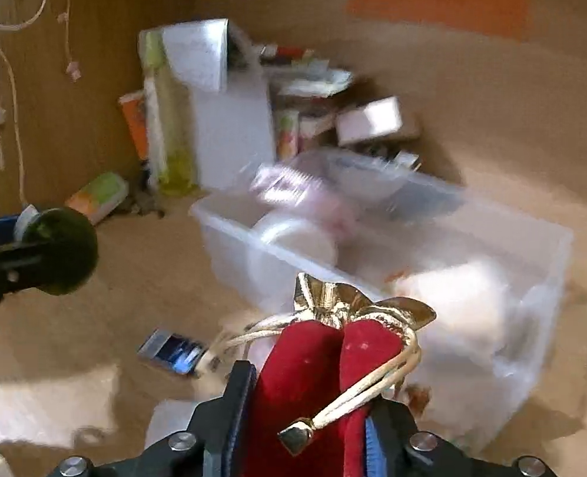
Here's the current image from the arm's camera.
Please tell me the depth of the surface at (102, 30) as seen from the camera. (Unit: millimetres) 375 mm
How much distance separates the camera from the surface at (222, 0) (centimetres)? 45.0 cm
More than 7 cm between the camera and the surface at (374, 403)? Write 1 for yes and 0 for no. 1
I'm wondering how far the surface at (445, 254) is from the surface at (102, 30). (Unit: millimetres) 491 mm
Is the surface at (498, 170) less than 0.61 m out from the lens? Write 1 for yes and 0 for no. 1
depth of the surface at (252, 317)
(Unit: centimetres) 27.4 cm
